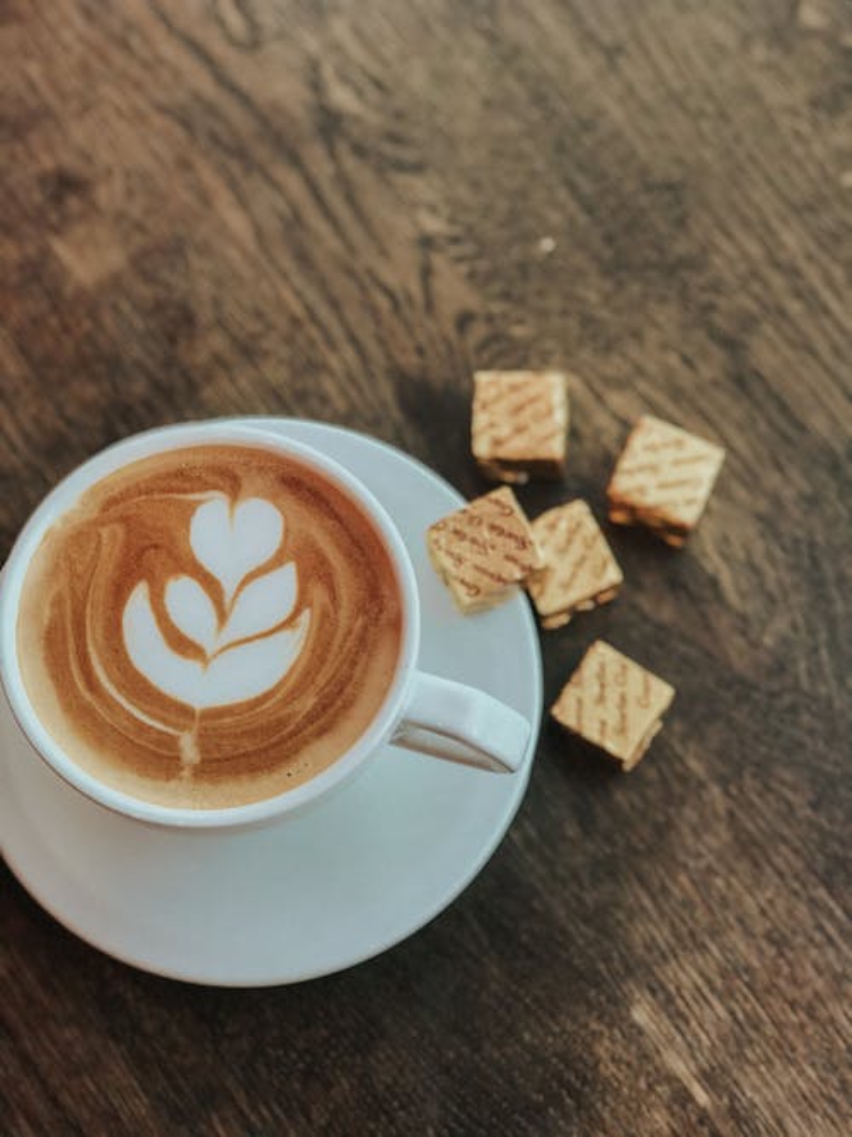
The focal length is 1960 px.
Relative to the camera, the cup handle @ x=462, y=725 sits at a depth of 46 cm.
